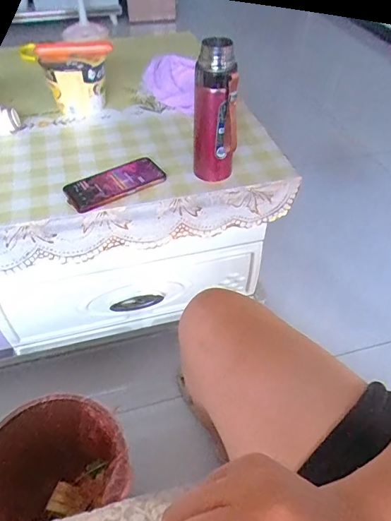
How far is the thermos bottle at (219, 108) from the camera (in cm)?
64.4
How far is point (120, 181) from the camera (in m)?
0.692
